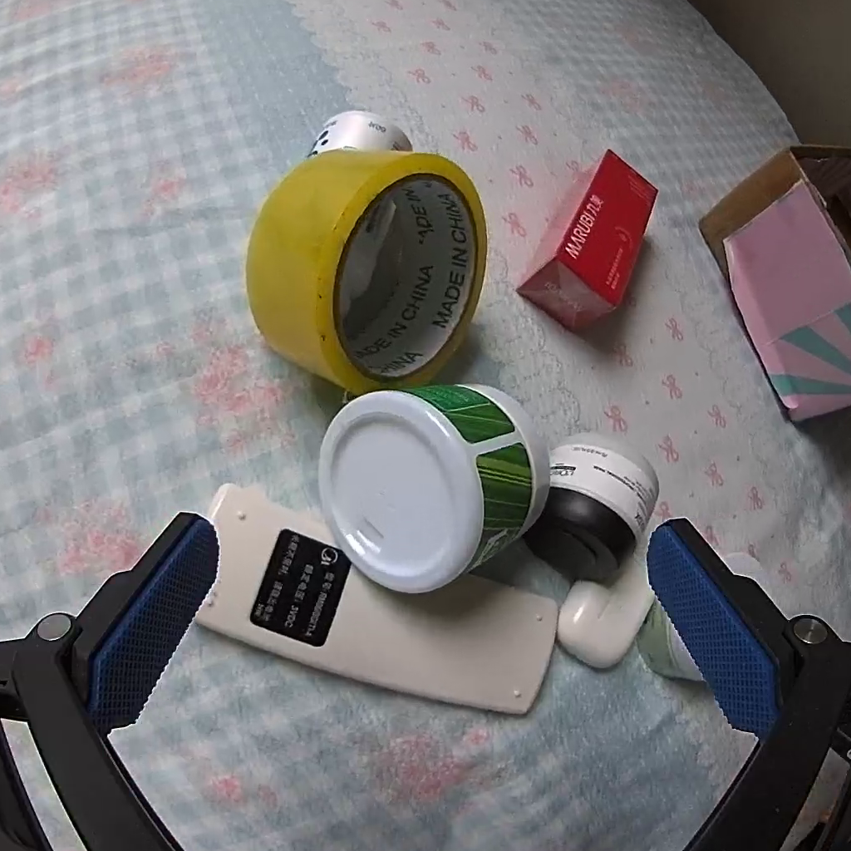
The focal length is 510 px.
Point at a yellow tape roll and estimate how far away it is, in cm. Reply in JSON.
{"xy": [331, 292], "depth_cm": 15.7}
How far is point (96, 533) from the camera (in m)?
0.167
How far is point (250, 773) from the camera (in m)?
0.153
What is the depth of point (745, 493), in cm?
27.6
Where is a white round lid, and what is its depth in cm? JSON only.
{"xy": [400, 487], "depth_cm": 16.1}
